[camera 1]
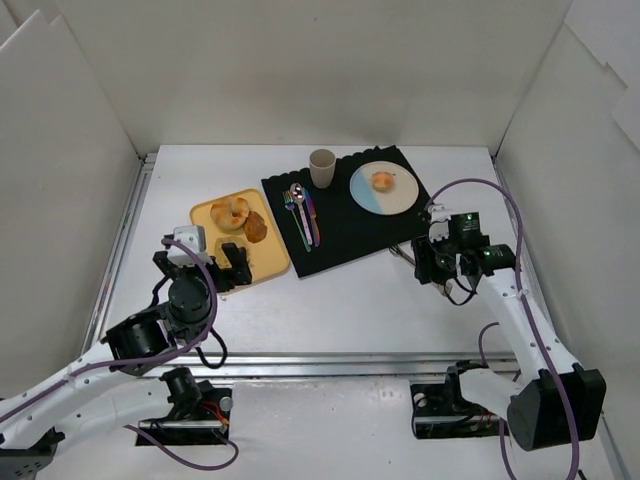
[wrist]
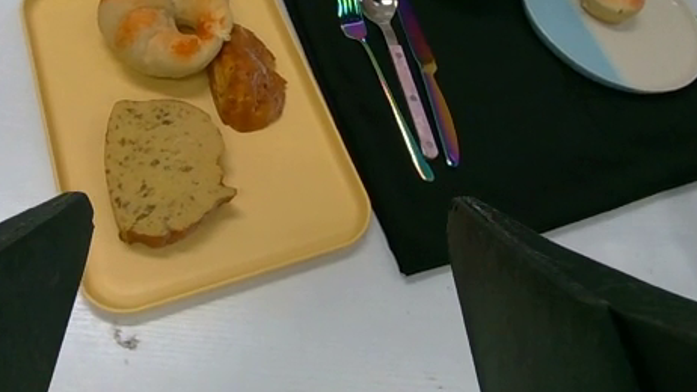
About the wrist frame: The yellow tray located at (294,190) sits 45.9 centimeters from the camera.
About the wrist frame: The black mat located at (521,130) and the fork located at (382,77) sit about 13.2 centimeters from each other.
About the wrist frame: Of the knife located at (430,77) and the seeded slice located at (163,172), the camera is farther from the knife.
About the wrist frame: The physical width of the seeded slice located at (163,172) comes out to 8.6 centimeters.
